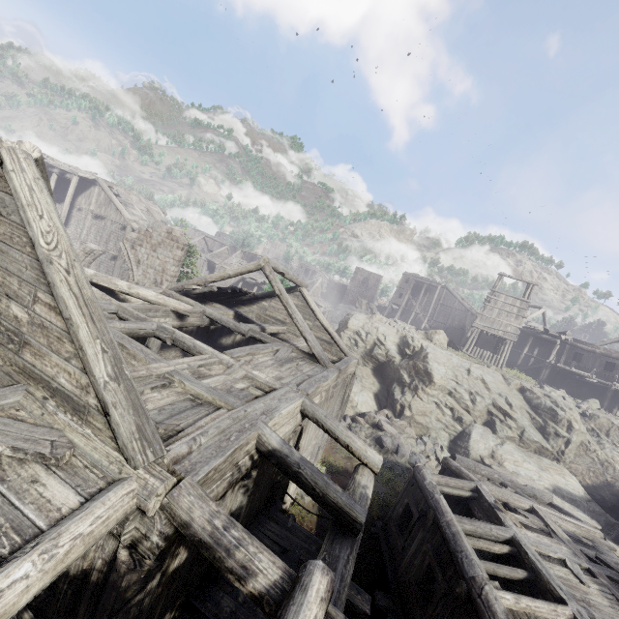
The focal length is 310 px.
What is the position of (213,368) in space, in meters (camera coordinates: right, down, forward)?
(-2.49, 1.54, 8.01)

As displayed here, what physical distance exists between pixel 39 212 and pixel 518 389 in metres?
28.0

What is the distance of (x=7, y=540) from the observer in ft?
9.35

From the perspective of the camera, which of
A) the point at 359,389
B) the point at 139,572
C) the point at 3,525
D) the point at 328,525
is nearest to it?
the point at 3,525

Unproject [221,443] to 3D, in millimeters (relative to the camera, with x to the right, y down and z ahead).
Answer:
(-1377, 2107, 4867)

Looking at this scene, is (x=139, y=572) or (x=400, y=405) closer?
(x=139, y=572)

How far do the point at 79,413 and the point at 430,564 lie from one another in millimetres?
9304

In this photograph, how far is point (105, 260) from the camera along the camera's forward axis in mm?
28797

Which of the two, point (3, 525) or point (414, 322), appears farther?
point (414, 322)

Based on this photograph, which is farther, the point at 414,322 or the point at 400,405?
the point at 414,322

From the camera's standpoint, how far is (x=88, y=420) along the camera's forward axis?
4.02 m

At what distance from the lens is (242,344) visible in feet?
62.6

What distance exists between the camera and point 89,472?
145 inches

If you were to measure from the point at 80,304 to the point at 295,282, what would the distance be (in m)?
13.1

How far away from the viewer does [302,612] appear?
9.32 feet

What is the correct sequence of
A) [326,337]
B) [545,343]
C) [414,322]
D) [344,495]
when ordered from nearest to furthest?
1. [344,495]
2. [326,337]
3. [545,343]
4. [414,322]

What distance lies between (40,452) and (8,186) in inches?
156

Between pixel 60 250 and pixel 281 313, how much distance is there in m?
14.1

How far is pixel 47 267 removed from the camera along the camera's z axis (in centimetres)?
427

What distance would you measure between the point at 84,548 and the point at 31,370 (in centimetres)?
265

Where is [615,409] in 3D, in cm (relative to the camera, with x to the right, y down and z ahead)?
(2695, 881, 2725)

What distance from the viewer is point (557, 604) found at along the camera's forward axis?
22.5 feet

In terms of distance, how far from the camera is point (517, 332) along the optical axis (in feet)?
91.0
